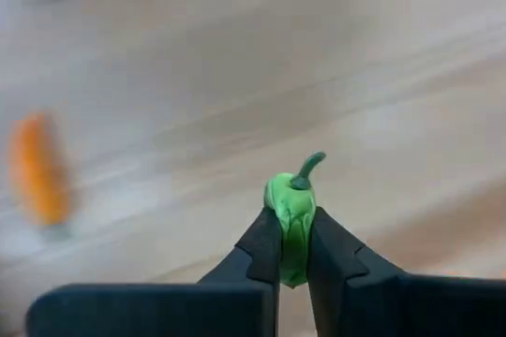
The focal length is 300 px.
Suppose the camera were aimed squarely at the green pepper at pixel <290, 197>. Which way, left or right, should it pan to center the yellow-orange fruit at pixel <37, 174>?
Answer: Left.
Which way would you flick the yellow-orange fruit at pixel <37, 174>, left or right from the camera's view, to shrink its gap to the green pepper at pixel <290, 197>?
Answer: Right.
To touch the yellow-orange fruit at pixel <37, 174>, would the camera have to travel farther than the green pepper at pixel <290, 197> is from it?
Answer: Yes.
